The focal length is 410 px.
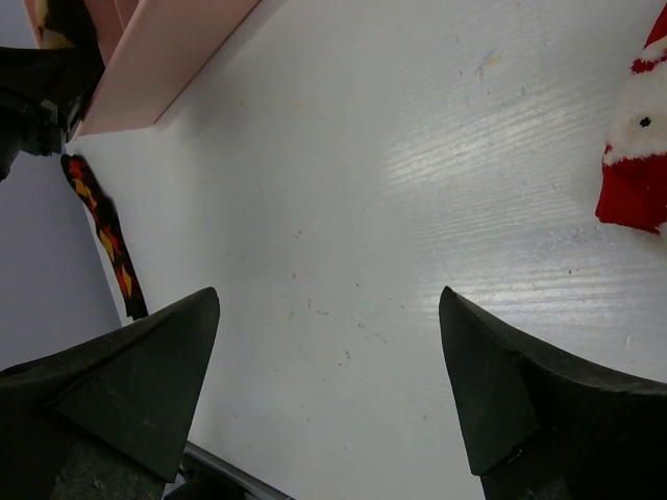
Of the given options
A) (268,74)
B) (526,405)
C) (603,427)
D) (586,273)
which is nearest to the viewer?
(603,427)

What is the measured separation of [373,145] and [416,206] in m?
0.048

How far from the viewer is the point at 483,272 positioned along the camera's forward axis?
22.3cm

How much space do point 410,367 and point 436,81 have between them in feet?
0.592

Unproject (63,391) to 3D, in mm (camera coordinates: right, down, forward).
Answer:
(-47, 24, 68)

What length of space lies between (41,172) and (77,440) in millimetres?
891

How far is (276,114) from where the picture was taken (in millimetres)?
312

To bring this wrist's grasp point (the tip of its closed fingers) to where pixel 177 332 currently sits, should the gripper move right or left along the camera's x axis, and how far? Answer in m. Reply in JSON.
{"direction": "left", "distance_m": 0.040}

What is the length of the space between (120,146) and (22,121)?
254 millimetres

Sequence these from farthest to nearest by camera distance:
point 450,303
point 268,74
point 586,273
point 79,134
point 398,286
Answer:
point 79,134 > point 268,74 > point 398,286 > point 586,273 > point 450,303

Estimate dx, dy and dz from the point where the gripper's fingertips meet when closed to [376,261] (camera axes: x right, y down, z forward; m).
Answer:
(0.029, -0.009, 0.127)

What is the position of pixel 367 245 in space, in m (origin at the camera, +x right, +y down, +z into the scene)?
(0.017, -0.002, 0.279)

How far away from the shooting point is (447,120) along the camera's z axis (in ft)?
0.710

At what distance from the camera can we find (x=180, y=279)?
0.524m

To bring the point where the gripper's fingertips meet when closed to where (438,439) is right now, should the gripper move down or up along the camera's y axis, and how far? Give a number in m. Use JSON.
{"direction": "down", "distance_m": 0.111}

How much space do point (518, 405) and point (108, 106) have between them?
0.399 metres

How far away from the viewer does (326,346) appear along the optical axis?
340mm

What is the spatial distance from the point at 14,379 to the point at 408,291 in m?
0.220

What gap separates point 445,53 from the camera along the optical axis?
8.20 inches

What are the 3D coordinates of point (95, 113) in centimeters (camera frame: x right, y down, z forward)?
(-21.8, -11.9, 35.9)

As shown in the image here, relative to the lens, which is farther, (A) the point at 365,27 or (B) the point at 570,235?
(A) the point at 365,27

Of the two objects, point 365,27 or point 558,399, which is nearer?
point 558,399

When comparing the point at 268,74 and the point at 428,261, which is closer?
the point at 428,261

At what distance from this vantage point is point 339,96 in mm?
265

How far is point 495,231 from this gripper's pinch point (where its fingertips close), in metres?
0.110

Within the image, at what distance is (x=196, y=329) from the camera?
0.415ft

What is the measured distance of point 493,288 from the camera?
0.221 metres
